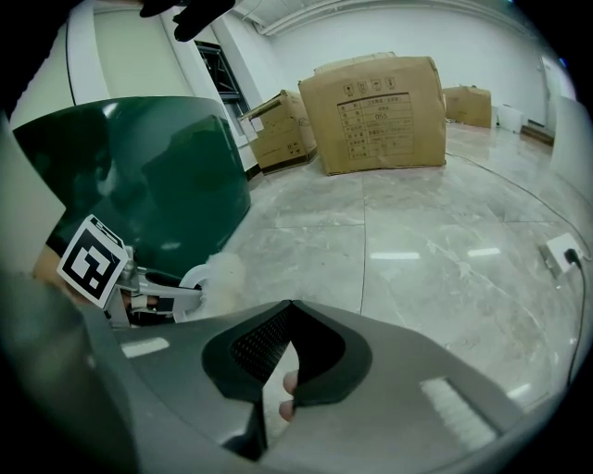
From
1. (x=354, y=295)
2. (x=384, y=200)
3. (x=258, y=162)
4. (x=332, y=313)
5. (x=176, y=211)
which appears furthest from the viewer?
(x=258, y=162)

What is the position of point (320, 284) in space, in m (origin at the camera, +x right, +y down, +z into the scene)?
(0.049, 0.098, 0.261)

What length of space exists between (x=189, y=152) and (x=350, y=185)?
22.25 inches

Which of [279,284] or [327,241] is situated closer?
[279,284]

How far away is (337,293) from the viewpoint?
0.23m

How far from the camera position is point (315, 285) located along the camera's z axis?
262mm

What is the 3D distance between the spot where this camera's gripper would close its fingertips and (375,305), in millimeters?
175

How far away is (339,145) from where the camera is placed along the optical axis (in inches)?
20.57

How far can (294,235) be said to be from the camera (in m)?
0.40

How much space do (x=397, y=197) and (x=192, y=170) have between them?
0.63 meters

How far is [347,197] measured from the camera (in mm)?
449

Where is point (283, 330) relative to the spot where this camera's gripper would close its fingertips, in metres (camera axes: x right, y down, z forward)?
(-0.001, 0.021, -0.013)

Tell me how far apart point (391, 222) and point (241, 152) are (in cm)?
136.9

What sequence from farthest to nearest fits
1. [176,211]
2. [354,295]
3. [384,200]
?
[384,200]
[176,211]
[354,295]

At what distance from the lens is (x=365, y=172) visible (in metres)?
0.55

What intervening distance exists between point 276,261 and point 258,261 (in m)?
0.06

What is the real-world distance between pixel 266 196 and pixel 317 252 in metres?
0.52

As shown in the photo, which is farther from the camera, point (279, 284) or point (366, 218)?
point (366, 218)

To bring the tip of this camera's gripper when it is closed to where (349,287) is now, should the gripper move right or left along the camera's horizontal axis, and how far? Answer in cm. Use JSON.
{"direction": "right", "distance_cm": 10.7}

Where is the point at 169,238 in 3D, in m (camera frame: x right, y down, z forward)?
(-0.326, 0.011, 0.291)

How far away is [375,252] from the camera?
266mm

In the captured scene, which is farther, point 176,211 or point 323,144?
point 323,144

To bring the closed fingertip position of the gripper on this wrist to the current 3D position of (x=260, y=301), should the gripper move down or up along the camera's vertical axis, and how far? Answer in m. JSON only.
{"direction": "down", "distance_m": 0.090}

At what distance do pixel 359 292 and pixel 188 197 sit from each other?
19.14 inches

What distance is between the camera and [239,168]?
586 mm

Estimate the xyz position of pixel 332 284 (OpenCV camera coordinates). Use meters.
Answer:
(0.071, 0.096, 0.252)

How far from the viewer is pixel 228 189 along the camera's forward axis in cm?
51.2
